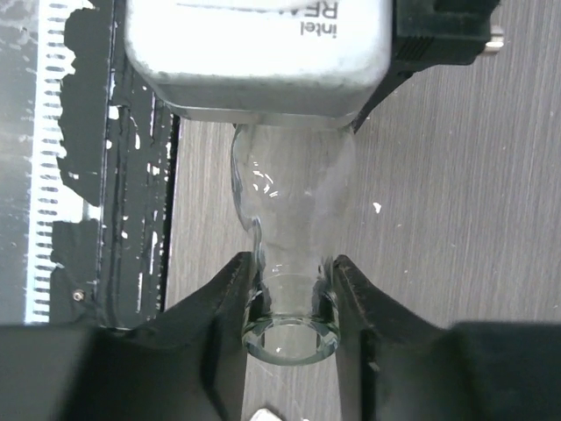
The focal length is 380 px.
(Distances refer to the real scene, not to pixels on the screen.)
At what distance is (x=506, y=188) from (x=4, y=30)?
1.584 ft

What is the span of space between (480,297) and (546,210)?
10.3 cm

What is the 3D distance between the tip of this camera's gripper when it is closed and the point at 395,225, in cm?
23.1

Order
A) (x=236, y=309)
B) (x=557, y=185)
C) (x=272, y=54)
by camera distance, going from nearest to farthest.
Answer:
(x=272, y=54), (x=236, y=309), (x=557, y=185)

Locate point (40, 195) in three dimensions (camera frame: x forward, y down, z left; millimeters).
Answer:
(364, -14, 224)

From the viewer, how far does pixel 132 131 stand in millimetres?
358

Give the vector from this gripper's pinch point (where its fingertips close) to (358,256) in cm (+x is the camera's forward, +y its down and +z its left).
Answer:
(20.9, 2.4, -7.1)

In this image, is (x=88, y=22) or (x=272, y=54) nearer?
(x=272, y=54)

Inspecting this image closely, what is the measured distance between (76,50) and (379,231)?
323 millimetres

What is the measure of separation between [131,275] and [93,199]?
0.080 m

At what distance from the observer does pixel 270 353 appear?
0.416 feet

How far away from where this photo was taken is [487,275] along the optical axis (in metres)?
0.354

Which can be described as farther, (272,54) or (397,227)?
(397,227)

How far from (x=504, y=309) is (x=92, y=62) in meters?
0.451

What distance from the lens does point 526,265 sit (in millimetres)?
351

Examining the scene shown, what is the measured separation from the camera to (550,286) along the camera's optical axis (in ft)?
1.154

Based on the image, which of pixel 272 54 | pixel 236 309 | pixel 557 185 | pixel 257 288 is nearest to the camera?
pixel 272 54

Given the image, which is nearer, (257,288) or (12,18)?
(257,288)

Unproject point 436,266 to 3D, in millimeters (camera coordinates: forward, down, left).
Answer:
(355, 53, -150)

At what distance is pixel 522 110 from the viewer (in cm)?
34.1

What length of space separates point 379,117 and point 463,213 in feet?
0.398

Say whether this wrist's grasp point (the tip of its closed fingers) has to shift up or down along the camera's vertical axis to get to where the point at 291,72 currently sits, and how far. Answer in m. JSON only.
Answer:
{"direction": "up", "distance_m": 0.044}

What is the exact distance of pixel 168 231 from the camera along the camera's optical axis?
0.367m

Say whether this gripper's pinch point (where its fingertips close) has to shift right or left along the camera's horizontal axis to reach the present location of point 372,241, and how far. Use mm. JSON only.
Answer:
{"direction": "right", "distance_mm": 84}

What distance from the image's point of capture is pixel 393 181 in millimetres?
351

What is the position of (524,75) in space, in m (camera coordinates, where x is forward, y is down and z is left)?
(0.338, -0.124, -0.226)

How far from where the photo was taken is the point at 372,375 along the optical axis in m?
0.068
